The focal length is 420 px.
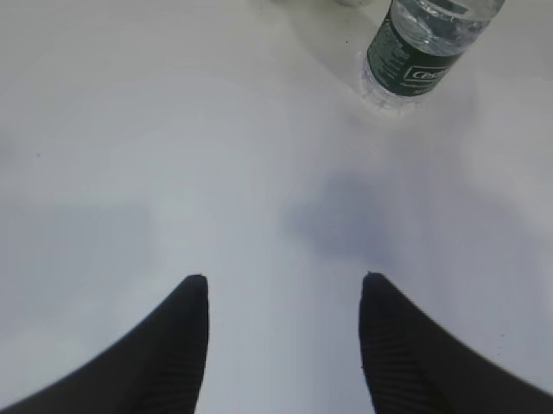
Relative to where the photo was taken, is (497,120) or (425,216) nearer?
(425,216)

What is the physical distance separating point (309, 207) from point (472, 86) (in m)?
0.178

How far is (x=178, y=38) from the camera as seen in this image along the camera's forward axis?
0.355 m

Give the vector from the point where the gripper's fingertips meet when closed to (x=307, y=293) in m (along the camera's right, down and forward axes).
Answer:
(0.020, 0.040, 0.185)

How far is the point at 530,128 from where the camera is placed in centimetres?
35.7

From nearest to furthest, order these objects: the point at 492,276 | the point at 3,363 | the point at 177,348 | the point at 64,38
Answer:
the point at 177,348 → the point at 3,363 → the point at 492,276 → the point at 64,38

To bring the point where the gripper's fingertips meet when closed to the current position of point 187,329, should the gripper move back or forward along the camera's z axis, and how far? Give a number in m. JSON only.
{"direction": "back", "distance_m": 0.025}

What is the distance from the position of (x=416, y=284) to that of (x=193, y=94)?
22.6 cm

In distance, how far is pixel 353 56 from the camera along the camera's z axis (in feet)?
1.196

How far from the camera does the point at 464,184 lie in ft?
1.111

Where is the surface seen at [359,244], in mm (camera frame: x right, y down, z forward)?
(62, 38, 319)

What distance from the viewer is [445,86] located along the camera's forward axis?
36.2 centimetres

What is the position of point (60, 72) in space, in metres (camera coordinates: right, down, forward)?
(-0.170, -0.096, 0.337)

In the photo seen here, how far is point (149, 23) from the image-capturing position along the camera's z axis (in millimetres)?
356

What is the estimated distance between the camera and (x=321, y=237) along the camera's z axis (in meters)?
0.318

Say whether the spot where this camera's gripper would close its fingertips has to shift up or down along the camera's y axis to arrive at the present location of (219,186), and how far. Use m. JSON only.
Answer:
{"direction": "up", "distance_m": 0.037}

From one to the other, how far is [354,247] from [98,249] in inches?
7.27

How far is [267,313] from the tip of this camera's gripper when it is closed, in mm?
187

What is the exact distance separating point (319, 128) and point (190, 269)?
0.487 feet

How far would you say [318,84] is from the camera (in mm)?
354

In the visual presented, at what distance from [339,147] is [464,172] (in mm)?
102

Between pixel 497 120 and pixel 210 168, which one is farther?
pixel 497 120

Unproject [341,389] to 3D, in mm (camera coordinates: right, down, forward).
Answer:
(44, 133, 291)

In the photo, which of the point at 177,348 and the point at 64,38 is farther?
the point at 64,38

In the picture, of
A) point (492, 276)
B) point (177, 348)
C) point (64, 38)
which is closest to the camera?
point (177, 348)

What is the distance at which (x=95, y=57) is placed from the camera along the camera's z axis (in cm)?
34.3

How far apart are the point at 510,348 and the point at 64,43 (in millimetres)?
411
